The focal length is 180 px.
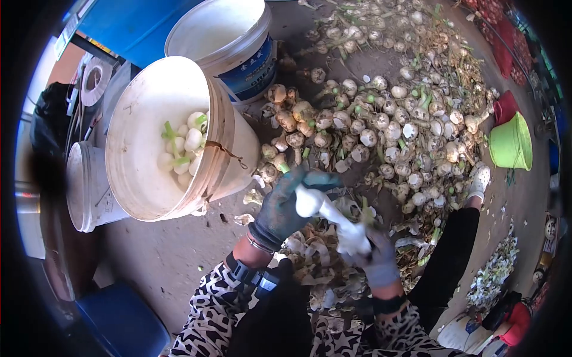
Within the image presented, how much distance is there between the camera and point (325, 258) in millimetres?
459

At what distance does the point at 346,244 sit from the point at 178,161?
17.59 inches

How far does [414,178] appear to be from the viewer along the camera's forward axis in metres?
0.469

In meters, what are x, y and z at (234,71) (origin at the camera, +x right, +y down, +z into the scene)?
(-0.144, -0.250, 0.375)

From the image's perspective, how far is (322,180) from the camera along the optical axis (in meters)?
0.279

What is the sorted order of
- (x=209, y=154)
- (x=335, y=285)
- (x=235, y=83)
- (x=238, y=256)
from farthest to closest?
(x=335, y=285) > (x=235, y=83) > (x=238, y=256) > (x=209, y=154)

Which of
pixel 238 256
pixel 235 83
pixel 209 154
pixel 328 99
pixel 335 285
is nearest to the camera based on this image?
pixel 209 154

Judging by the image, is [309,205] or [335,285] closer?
[309,205]

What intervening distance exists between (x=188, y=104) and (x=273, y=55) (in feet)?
0.909

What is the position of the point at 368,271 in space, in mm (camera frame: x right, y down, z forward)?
(139, 180, 292)

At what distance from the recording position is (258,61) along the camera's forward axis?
1.297 feet

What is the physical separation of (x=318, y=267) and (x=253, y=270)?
0.255 m

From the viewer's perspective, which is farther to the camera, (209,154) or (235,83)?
(235,83)

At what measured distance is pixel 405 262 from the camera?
53.7cm

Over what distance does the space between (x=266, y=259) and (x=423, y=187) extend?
1.657 feet

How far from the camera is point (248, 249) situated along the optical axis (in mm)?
283

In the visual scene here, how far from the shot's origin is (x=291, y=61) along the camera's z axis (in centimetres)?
53.0

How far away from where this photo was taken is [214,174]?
257 millimetres

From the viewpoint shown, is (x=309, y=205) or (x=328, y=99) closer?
(x=309, y=205)

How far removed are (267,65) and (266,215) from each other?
1.359 ft

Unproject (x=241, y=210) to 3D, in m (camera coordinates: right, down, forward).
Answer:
(-0.173, 0.114, 0.577)

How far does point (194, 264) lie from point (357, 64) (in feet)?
3.265

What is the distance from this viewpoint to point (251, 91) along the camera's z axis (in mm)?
512
